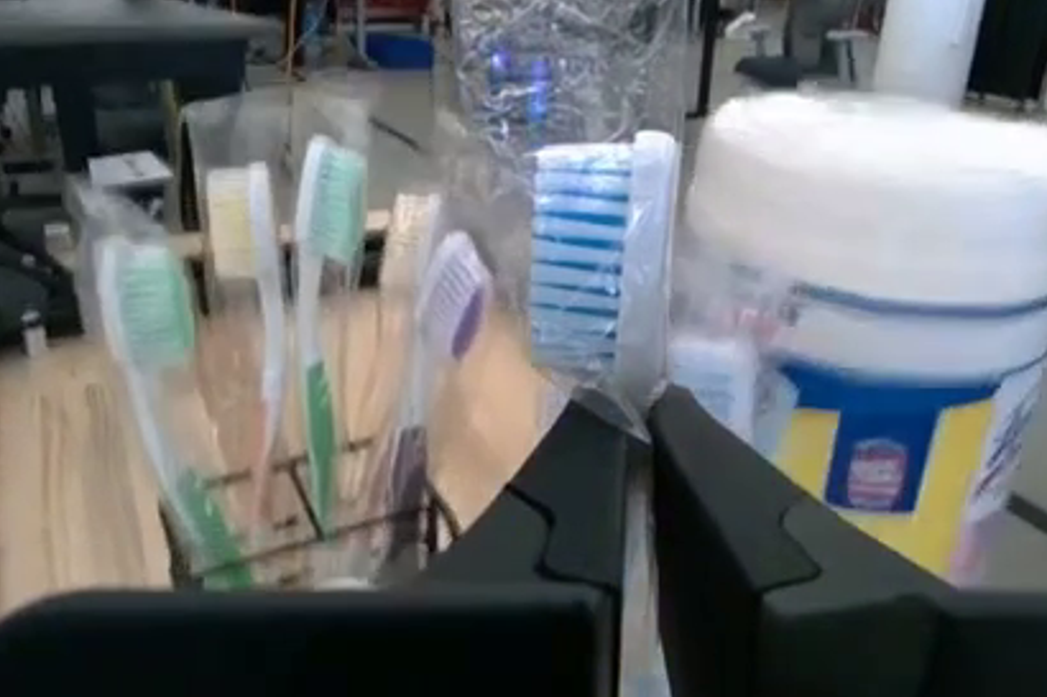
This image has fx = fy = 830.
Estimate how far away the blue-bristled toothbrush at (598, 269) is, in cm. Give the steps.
True span: about 2.6 cm
Endpoints: (591, 378), (608, 144)
Apparent span = sqrt((608 - 591)^2 + (378 - 144)^2) = 235 px
Depth = focal length * true span / apparent span = 830 * 2.6 / 235 = 9.2 cm
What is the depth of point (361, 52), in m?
5.747
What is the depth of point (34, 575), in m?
0.346
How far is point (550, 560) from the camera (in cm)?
6.2
